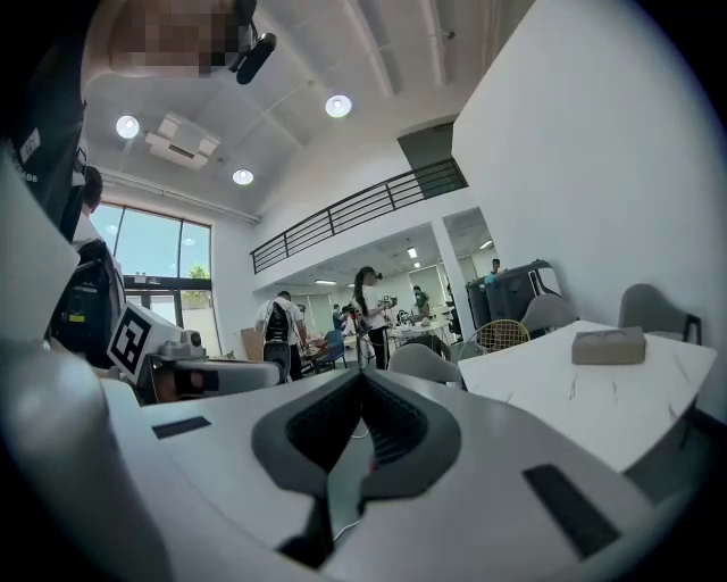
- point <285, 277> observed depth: 4.6 m
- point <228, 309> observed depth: 4.0 m
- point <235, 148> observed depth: 3.1 m
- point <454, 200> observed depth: 3.0 m
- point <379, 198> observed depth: 3.7 m
